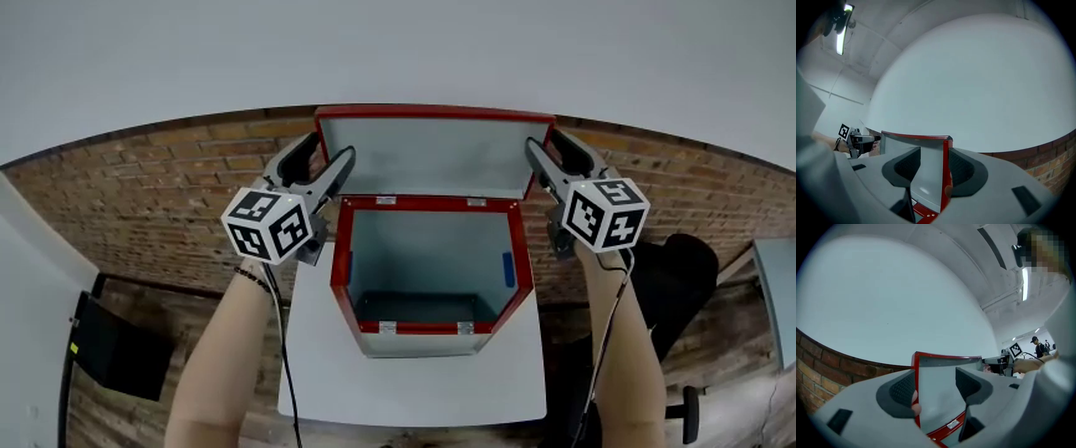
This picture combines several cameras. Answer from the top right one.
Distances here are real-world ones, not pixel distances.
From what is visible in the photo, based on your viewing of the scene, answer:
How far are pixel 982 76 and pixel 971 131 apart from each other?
0.177m

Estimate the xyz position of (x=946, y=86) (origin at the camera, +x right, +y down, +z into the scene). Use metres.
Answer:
(0.038, -0.096, 0.232)

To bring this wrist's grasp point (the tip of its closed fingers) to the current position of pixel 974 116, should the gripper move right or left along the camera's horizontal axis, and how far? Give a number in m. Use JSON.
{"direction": "right", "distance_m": 0.107}

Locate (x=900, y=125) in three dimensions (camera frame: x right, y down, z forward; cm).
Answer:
(-18.4, 6.6, 31.6)

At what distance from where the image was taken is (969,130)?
0.518ft

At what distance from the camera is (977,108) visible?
0.525 feet

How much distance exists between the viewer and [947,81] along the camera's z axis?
23.6cm

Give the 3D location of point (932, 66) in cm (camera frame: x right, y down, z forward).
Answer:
(-2.2, -24.3, 31.2)

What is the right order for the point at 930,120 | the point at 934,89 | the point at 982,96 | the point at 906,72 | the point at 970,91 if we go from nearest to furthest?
the point at 982,96
the point at 970,91
the point at 930,120
the point at 934,89
the point at 906,72

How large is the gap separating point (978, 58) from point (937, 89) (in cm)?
20.9

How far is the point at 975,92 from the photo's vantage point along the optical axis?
0.566ft

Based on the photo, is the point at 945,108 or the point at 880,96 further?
the point at 880,96

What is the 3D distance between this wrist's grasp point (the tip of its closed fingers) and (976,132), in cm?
11.5

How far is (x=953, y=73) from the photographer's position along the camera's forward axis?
230mm

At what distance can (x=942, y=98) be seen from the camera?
0.738ft

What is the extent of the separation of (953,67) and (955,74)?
0.047 metres

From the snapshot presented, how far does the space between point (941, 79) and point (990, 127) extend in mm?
237

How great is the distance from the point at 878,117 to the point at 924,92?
2.144ft

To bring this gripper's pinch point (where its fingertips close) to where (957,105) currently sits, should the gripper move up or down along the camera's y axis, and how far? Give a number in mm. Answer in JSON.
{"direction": "up", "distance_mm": 74}

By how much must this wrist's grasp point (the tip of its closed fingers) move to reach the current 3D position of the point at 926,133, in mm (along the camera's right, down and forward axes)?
(-25, 21, 114)

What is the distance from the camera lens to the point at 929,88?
0.274 metres

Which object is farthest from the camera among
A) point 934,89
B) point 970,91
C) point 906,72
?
point 906,72

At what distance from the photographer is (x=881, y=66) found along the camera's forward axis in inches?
54.51

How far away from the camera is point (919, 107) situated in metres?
0.273

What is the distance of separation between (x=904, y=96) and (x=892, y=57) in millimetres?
1807

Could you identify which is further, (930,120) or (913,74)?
(913,74)

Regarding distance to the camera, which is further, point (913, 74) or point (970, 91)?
point (913, 74)
